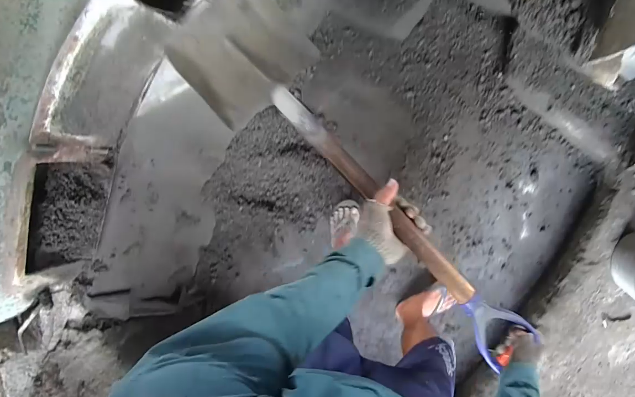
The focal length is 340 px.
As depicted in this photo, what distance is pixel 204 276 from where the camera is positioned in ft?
4.84

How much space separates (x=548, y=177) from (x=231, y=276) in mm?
1376

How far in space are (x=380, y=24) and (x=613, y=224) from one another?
3.618 feet

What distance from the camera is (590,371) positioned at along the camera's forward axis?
79.6cm

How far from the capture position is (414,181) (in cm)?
121.3

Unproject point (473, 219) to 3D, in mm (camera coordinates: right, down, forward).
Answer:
(558, 70, 1133)

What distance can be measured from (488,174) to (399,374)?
0.81m

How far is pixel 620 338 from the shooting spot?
2.520 ft

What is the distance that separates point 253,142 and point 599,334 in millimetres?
1465

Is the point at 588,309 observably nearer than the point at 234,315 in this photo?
No

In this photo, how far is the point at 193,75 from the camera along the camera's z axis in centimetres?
62.8

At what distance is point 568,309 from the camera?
829 millimetres

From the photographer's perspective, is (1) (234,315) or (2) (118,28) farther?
(2) (118,28)

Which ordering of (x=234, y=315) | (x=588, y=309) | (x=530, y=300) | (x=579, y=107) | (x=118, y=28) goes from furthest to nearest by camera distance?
(x=530, y=300) > (x=579, y=107) > (x=588, y=309) > (x=118, y=28) > (x=234, y=315)

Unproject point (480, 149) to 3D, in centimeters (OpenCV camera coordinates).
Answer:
(57.8, -18.7, 111.8)

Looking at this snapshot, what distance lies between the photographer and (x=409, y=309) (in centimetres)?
110.0

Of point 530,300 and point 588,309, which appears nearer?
point 588,309

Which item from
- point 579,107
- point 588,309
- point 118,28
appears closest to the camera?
point 118,28

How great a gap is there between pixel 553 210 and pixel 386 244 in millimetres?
881

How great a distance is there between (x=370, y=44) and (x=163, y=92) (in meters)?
0.79

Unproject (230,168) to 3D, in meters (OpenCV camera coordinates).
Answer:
(-0.347, -0.123, 1.323)

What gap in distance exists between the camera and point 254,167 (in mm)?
1339

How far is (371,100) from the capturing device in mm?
1248
